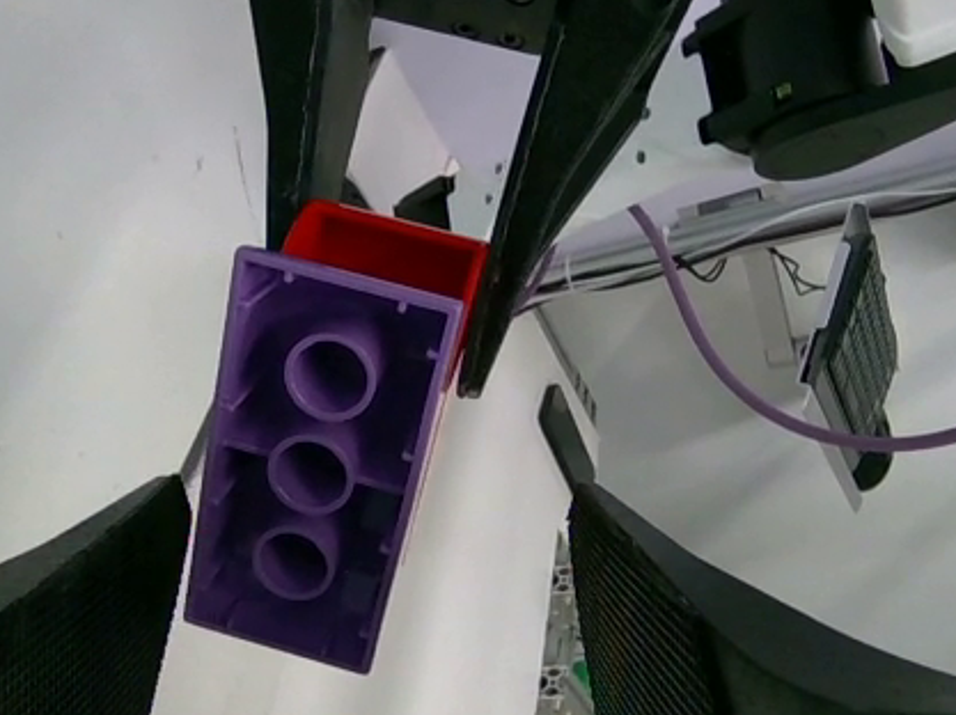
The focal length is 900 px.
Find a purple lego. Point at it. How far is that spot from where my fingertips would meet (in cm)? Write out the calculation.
Where the fingertips would meet: at (373, 495), depth ≈ 14.9 cm
Purple lego: at (333, 358), depth ≈ 13.1 cm
Forward = object depth - fingertip depth = 13.1 - 14.9 = -1.8 cm
Right of the fingertips ≈ -0.5 cm
Down from the fingertips ≈ -2.2 cm
Straight-line distance = √(forward² + right² + down²) = √((-1.8)² + (-0.5)² + (-2.2)²) = 2.9 cm
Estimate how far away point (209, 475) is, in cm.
13.3
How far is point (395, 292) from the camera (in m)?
0.121
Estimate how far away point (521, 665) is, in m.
0.891
